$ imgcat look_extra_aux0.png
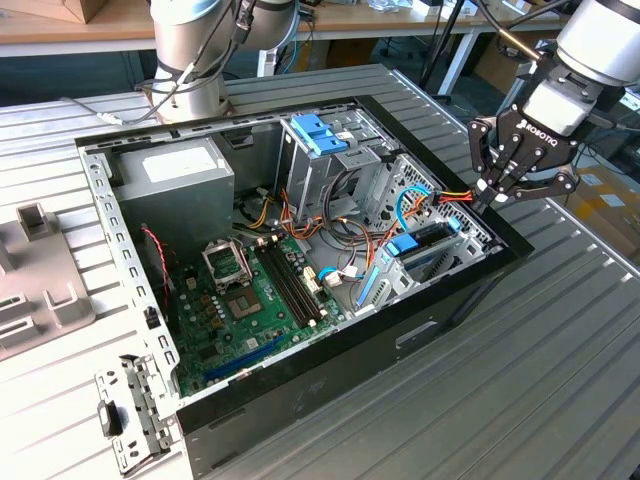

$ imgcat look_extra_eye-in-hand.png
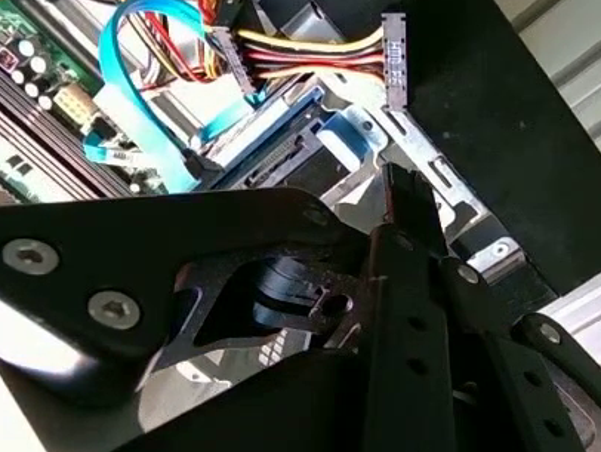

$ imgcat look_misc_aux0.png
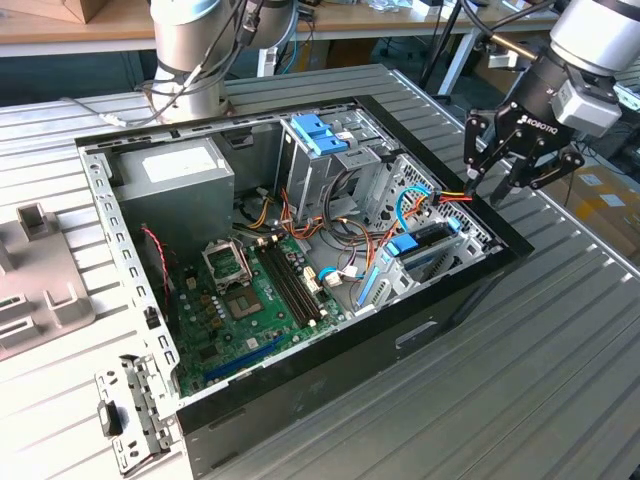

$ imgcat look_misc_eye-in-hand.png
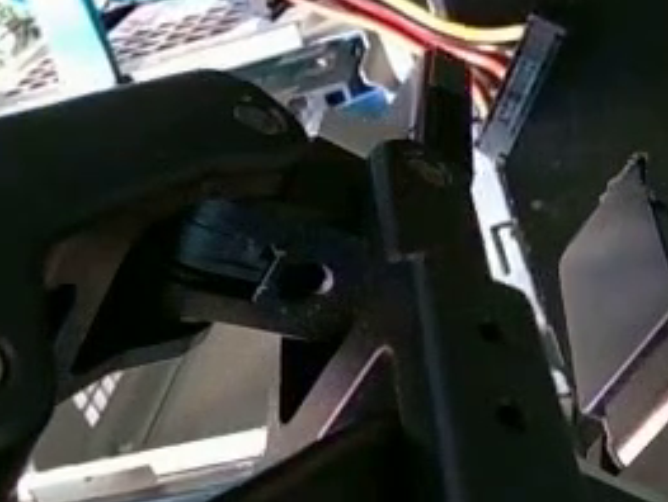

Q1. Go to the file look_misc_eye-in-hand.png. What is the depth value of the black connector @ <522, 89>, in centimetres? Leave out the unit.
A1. 14.8

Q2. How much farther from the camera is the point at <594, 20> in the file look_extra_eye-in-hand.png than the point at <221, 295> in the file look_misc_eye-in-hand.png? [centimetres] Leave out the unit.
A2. 18.5

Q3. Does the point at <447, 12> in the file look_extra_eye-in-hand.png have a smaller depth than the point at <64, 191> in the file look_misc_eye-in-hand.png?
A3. Nope

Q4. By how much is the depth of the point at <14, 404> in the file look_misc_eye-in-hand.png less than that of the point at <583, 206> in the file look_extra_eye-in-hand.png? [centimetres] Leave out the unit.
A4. 9.5

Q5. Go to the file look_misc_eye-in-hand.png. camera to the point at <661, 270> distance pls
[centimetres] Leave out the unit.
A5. 13.1

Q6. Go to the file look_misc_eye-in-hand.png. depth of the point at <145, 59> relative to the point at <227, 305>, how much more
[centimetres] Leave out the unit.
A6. 10.1

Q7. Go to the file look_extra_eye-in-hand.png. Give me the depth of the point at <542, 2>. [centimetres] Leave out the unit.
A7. 30.2

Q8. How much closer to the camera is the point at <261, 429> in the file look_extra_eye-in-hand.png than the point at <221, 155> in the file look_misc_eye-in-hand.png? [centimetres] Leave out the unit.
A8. 2.9

